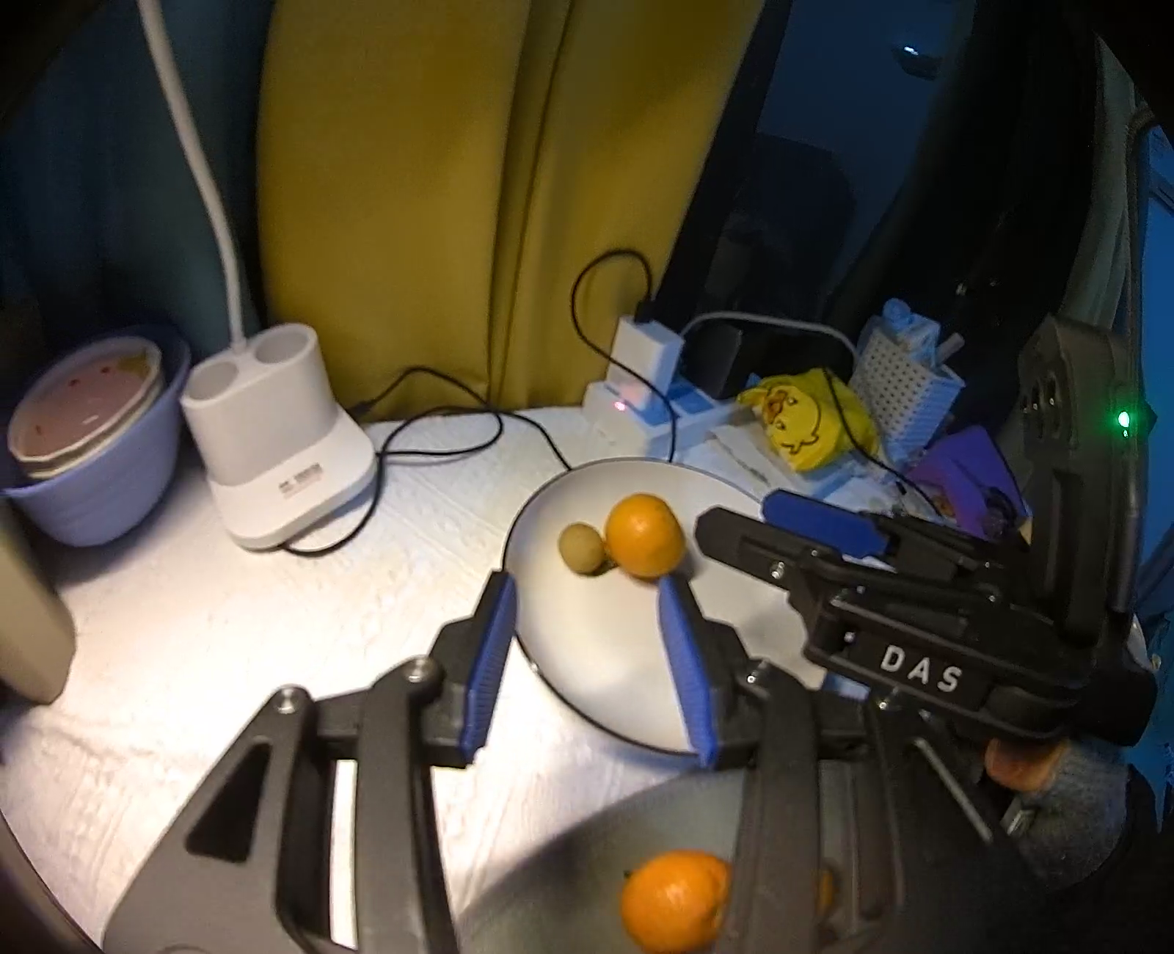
Tell me the width of the small brown-green kiwi located at (580, 544) in the real world. Answer in cm. -> Approximately 2.2 cm.
From the camera, how far is the small brown-green kiwi located at (580, 544)? Answer in cm. -> Approximately 22.0 cm.
